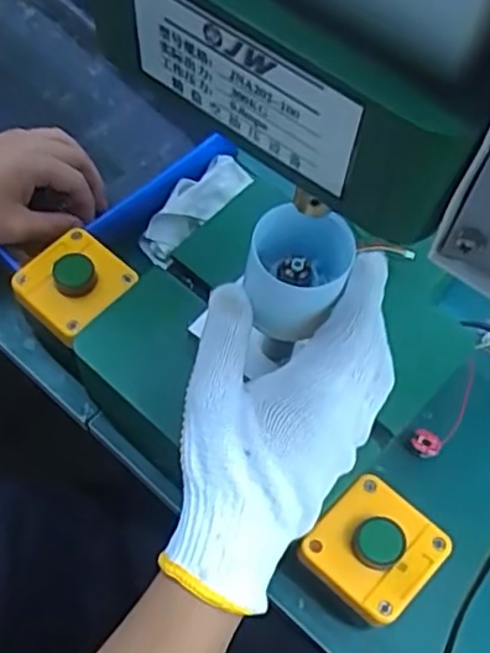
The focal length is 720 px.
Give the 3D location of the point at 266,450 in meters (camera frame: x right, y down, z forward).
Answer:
(0.011, 0.063, 0.357)

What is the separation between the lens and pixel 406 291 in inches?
19.37

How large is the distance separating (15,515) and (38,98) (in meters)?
0.368

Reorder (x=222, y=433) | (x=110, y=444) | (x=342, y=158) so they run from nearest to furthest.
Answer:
(x=342, y=158), (x=222, y=433), (x=110, y=444)

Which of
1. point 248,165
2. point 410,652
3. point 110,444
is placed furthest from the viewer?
point 248,165

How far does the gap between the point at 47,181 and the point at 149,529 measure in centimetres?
29.6

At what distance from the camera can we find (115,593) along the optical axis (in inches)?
21.79

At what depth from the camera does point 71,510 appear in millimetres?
611

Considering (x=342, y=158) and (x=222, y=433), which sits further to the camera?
(x=222, y=433)

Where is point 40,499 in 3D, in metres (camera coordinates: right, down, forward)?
(-0.184, 0.155, 0.619)

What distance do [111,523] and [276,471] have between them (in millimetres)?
293

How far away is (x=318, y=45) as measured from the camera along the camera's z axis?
0.619 ft

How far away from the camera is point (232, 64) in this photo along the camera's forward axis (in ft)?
0.669

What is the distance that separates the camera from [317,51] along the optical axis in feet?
0.614

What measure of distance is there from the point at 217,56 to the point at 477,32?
0.068 m

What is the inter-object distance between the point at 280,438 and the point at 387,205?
17.7cm

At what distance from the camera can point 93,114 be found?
0.632 metres

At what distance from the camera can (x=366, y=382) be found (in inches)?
15.52

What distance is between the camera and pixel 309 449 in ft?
1.190

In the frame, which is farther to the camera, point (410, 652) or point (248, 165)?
point (248, 165)

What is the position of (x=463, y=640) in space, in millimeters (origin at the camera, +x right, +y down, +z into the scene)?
(139, 200, 452)

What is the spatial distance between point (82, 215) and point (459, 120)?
0.412 metres

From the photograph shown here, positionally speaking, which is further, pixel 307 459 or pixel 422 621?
pixel 422 621
